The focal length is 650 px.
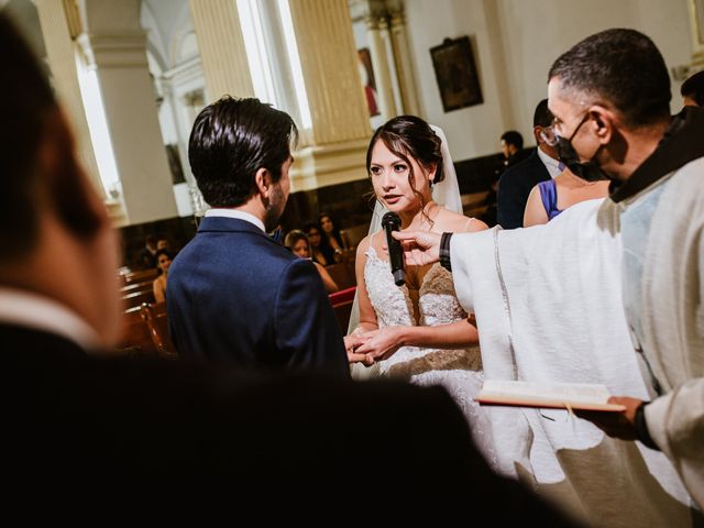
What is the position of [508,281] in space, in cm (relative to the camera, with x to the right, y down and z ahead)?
(55, 6, 228)

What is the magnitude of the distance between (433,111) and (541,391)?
40.5 feet

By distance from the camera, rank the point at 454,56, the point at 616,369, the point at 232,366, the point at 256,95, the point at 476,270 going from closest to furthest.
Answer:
1. the point at 232,366
2. the point at 616,369
3. the point at 476,270
4. the point at 256,95
5. the point at 454,56

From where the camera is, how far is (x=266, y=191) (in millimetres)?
1859

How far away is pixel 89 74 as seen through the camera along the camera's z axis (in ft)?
38.9

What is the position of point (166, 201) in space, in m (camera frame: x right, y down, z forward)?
(-3.57, -1.20, 12.46)

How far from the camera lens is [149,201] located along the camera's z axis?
483 inches

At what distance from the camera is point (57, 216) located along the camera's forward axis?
615 mm

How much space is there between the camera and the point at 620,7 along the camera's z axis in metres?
10.1

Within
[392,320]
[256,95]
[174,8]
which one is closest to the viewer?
[392,320]

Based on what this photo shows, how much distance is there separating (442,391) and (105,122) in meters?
12.5

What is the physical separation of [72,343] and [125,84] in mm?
12559

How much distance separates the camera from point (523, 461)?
232 centimetres

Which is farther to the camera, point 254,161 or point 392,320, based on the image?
point 392,320

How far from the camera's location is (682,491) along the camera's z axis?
78.5 inches

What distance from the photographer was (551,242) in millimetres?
2170

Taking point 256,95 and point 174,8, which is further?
point 174,8

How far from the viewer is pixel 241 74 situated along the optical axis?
7.99 meters

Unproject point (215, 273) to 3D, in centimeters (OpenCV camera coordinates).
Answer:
(-36, 2, 171)

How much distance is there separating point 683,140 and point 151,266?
10174mm

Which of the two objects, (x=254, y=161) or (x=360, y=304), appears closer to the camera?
(x=254, y=161)

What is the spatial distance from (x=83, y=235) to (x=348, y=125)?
7.96 m

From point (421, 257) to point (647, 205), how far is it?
0.94 metres
